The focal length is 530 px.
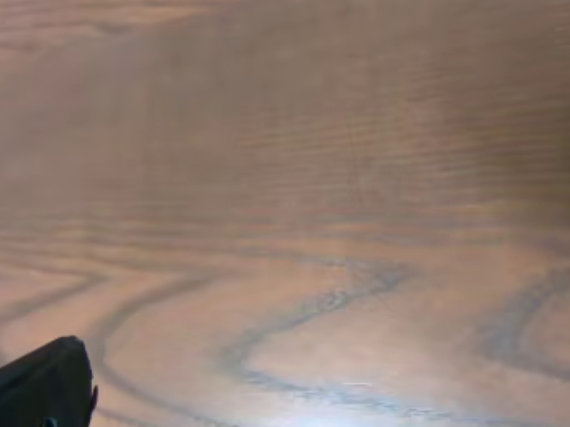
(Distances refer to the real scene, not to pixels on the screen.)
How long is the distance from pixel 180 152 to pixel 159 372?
0.426ft

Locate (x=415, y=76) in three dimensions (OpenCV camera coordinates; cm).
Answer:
(7.0, -7.4, 27.7)

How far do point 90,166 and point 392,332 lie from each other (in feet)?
0.769

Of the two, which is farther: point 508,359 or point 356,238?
point 356,238

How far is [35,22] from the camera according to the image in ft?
1.446

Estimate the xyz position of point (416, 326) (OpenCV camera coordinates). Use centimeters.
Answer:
(6.3, 5.3, 24.8)

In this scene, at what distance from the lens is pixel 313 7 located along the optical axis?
0.319 metres

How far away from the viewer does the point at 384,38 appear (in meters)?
0.292

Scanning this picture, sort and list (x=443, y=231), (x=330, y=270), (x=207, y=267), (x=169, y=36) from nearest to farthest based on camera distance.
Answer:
1. (x=443, y=231)
2. (x=330, y=270)
3. (x=207, y=267)
4. (x=169, y=36)

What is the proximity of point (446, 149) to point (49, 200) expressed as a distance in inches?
10.66

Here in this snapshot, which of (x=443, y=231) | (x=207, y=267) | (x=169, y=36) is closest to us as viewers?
(x=443, y=231)

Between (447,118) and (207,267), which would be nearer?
(447,118)

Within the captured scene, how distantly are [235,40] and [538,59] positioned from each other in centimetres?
18.6

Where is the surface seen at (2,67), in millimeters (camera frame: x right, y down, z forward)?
(-225, -118, 444)

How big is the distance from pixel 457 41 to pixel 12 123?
334 mm

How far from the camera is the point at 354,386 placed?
25.6 centimetres

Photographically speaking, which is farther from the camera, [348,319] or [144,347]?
[144,347]

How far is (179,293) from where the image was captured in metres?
0.315

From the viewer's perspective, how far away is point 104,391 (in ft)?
1.060

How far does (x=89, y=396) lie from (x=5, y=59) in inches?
16.57

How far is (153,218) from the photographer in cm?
33.6

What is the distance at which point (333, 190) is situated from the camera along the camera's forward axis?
284mm

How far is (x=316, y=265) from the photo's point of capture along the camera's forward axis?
279 millimetres
